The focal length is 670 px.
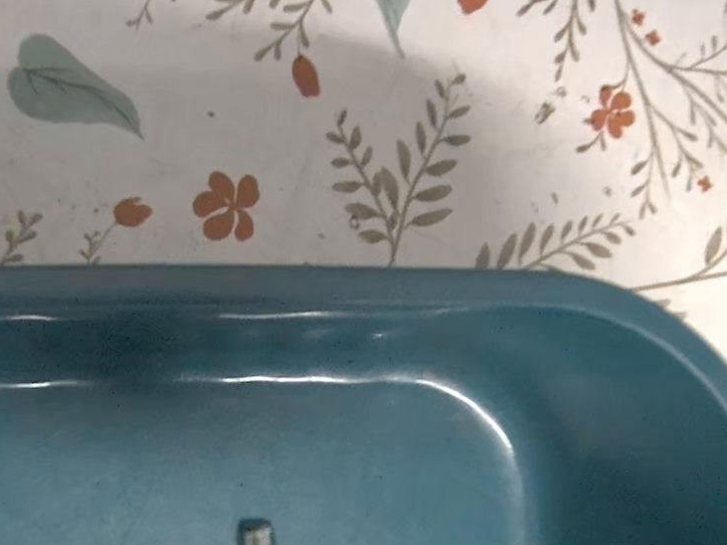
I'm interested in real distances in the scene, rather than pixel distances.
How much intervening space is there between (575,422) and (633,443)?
0.050 ft

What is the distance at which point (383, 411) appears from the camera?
166 mm

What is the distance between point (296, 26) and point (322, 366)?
79 mm

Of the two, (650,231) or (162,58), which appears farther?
(650,231)

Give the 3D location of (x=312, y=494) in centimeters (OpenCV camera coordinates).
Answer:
(-1.3, 5.1, 16.0)

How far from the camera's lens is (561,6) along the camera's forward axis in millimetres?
193

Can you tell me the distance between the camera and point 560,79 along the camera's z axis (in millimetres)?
191

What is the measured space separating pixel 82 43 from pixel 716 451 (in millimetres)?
153

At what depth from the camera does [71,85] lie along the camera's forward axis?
0.152 m

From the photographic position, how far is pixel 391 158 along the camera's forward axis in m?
0.175

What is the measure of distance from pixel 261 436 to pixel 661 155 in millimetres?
128

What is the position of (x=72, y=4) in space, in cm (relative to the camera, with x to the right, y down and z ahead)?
(-6.9, -5.9, 15.4)

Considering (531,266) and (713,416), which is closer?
(713,416)

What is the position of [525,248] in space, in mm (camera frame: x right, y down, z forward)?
(40, -5, 184)

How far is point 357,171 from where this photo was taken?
0.564 ft

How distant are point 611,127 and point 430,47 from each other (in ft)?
0.174

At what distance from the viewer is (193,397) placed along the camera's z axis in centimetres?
15.2

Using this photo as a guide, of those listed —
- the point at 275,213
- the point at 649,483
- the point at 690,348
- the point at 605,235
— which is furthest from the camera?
the point at 605,235

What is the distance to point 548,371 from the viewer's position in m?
0.154

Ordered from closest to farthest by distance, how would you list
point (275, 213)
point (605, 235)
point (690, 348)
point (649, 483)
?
point (690, 348)
point (649, 483)
point (275, 213)
point (605, 235)

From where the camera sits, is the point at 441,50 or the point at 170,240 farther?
the point at 441,50

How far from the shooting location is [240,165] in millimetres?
163

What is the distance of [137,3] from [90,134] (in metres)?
0.032
